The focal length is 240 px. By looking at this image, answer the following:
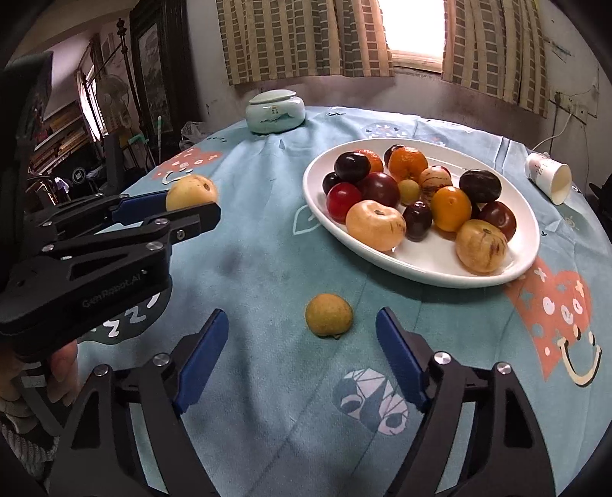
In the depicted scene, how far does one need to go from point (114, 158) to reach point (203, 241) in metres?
2.006

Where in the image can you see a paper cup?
(549, 179)

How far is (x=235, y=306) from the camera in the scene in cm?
16.8

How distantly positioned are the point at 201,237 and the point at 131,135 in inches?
90.41

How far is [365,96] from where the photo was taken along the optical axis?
879 mm

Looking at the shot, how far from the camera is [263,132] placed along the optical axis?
465 mm

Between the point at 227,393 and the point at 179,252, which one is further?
the point at 179,252

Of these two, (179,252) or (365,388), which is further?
(179,252)

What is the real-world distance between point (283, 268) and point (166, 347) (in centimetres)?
11.4

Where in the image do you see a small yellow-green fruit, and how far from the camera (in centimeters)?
(328, 314), 13.4 centimeters

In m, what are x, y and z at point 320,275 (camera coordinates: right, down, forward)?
(0.013, 0.020, 0.178)

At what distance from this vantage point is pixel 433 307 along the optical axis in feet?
0.473

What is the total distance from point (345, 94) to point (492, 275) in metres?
1.081

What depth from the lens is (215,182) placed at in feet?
1.022

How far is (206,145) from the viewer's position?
1.502 feet

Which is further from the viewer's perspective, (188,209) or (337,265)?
(337,265)

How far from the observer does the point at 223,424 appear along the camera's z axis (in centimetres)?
10.5

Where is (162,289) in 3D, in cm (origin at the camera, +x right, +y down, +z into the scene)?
(-5.6, 1.6, 8.2)

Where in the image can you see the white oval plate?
[425, 267]

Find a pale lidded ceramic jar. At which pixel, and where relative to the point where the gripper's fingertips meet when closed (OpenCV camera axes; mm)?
[274, 111], offset (-59, -322, 295)

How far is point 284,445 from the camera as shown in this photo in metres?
0.096
